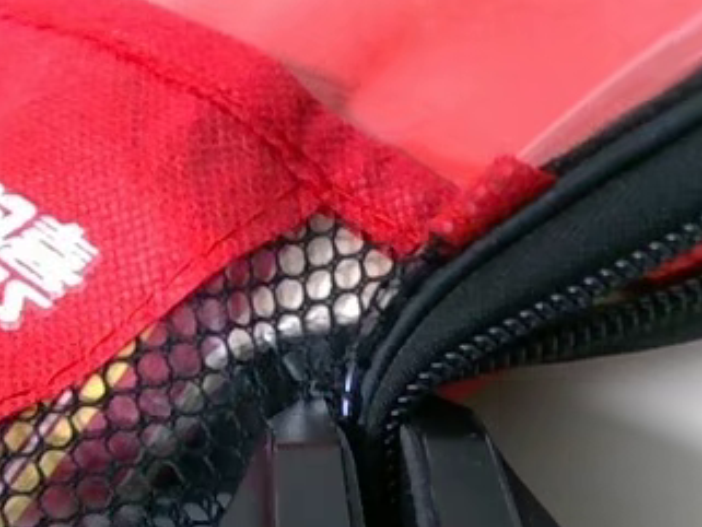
**Question:** How far from the camera would you say the spot at (401,394) is? [inches]
**Answer:** Roughly 3.3 inches.

**Question:** How far is the spot at (176,372) to the spot at (401,394)? [inches]
**Answer:** It comes to 1.1 inches.

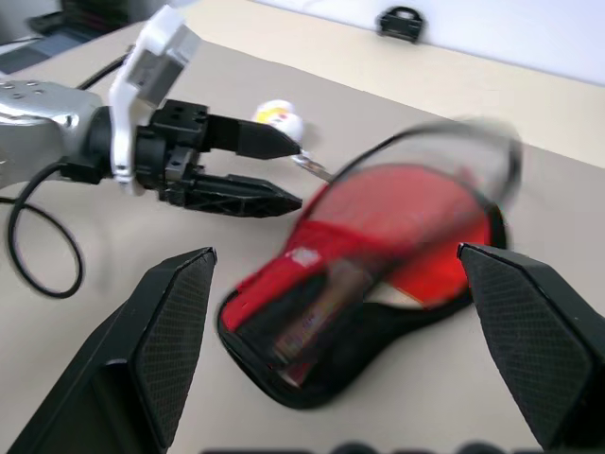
**Question:** How far from the camera would you say the spot at (398,51) is? [inches]
**Answer:** Roughly 24.9 inches.

**Question:** How far is the spot at (116,257) to the spot at (360,39)? [inches]
**Answer:** It comes to 22.7 inches.

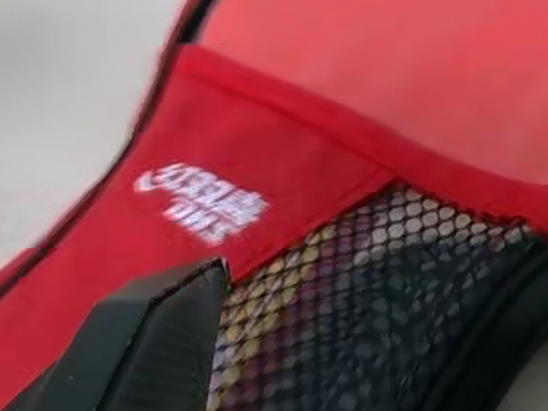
**Question:** How far from the camera would you say the spot at (172,357) is? [inches]
**Answer:** Roughly 3.2 inches.

**Question:** How far is the spot at (172,158) to the spot at (169,113)? [inches]
**Answer:** It comes to 0.7 inches.

